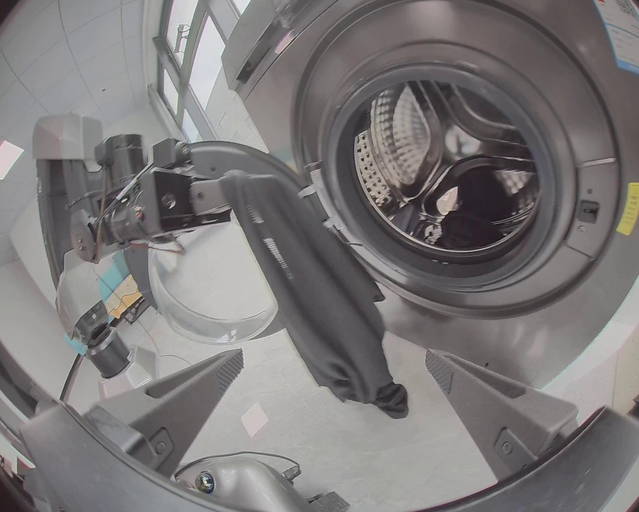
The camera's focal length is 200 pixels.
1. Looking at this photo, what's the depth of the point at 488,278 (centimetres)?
22.2 centimetres
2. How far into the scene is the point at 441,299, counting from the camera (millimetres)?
322 millimetres
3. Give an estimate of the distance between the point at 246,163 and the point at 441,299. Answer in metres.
0.419 metres
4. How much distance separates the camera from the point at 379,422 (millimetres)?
400 millimetres
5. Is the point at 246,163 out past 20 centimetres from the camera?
yes
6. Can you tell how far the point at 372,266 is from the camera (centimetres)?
42.0 centimetres
